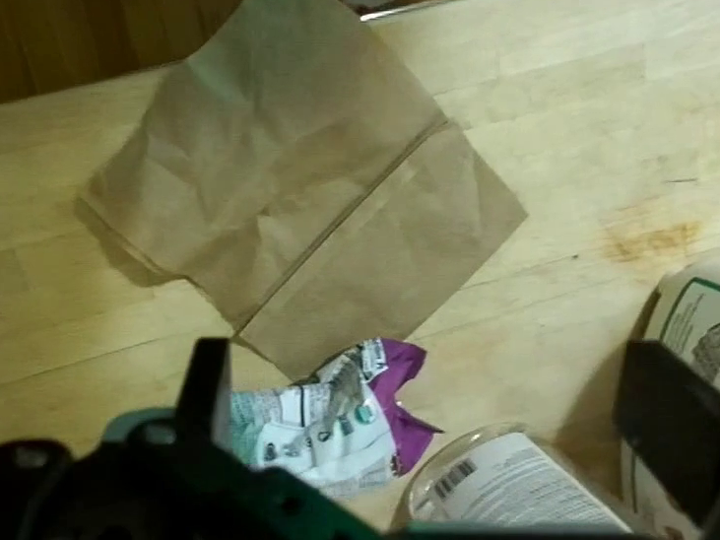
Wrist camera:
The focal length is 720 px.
From where the camera sits, does the point at (615, 163) lie nearer than the point at (645, 404)?
no
From where the camera sits, does the point at (529, 8) lie nearer than the point at (9, 134)?
no
From where the camera sits, does the point at (213, 387) lie nearer than the point at (402, 485)?
yes
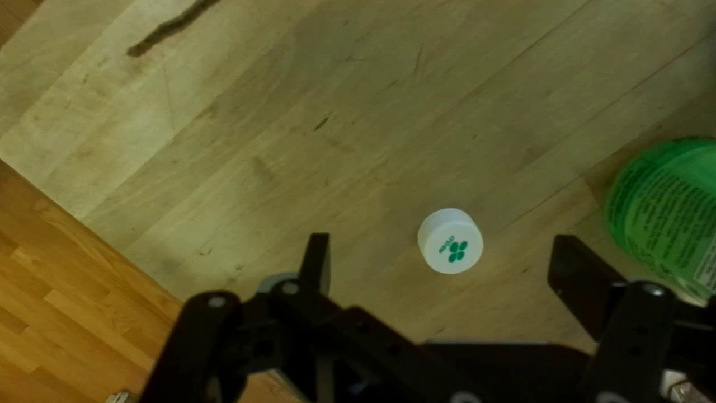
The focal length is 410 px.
From where the camera sits, does the point at (257, 381) lie nearer than the point at (596, 239)?
no
From where the camera sits, does the point at (122, 219) lie nearer than the point at (37, 28)?
no
From where the camera sits, does the point at (693, 255) lie nearer than the point at (587, 47)?
yes
